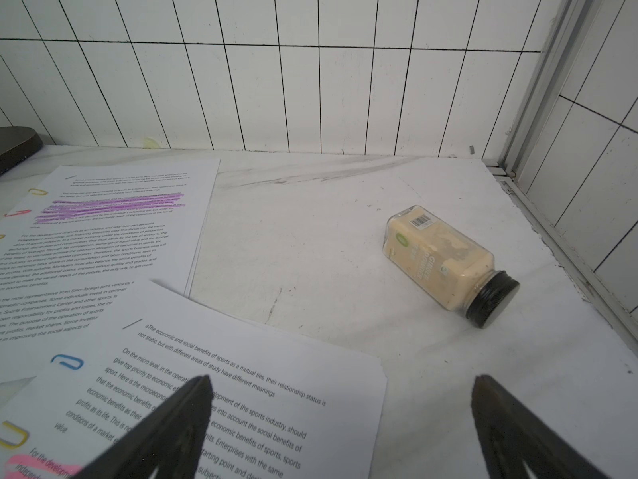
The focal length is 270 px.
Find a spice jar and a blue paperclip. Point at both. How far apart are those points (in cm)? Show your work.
Spice jar: pixel (444, 261), depth ≈ 20.3 cm
Blue paperclip: pixel (66, 361), depth ≈ 18.6 cm
Difference across the image ≈ 27.7 cm
Depth difference = 20.3 - 18.6 = 1.7 cm
Straight-line distance = sqrt(difference across the image^2 + depth difference^2) = sqrt(27.7^2 + 1.7^2) = 27.8 cm
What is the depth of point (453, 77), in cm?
39.3
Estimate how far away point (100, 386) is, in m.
0.175
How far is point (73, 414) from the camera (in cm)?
16.3
